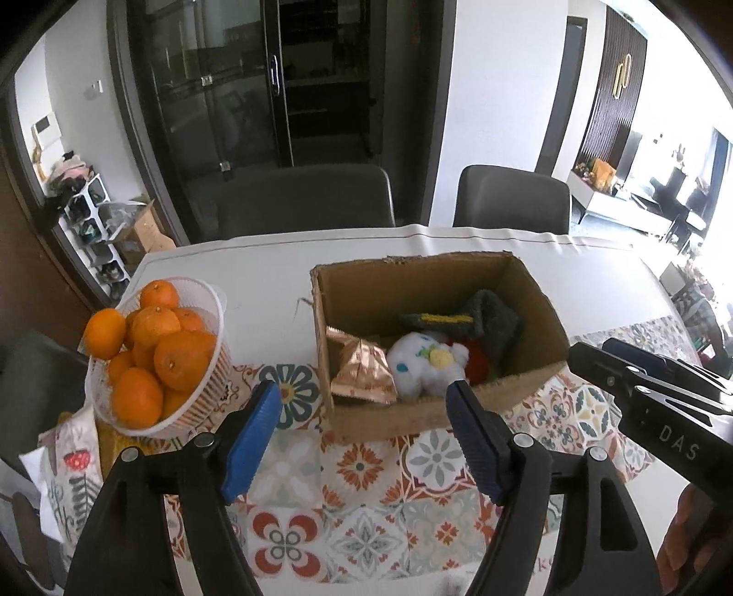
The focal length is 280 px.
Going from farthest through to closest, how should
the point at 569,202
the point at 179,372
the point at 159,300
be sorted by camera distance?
the point at 569,202 > the point at 159,300 > the point at 179,372

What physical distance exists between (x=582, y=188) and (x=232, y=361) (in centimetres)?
284.3

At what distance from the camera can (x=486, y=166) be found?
1.826ft

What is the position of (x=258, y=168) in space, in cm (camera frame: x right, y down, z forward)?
(-55.3, -75.0, 127.2)

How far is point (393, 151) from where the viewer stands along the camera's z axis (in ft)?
4.536

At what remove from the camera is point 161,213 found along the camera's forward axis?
1242 millimetres

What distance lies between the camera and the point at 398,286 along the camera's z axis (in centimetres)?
30.9

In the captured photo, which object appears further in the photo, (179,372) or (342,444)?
(342,444)

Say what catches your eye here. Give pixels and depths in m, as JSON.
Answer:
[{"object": "white plush toy", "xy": [423, 367], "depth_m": 0.275}, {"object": "tan biscuit packet", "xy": [362, 374], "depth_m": 0.257}, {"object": "dark grey cloth", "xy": [493, 317], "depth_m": 0.303}, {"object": "patterned cloth", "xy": [366, 514], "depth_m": 0.258}, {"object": "open cardboard box", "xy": [362, 416], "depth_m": 0.208}]

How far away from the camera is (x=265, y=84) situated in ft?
2.988

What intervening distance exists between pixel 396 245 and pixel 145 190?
1495 mm

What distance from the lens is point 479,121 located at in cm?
102.9

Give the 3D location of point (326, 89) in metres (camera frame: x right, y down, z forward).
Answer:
(-0.377, -2.300, 2.229)

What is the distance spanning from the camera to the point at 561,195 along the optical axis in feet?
1.899

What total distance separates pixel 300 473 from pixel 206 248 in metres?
0.486

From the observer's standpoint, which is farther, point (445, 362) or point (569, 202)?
point (569, 202)

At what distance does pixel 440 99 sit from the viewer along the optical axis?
951 millimetres

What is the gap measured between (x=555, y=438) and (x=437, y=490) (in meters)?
0.187
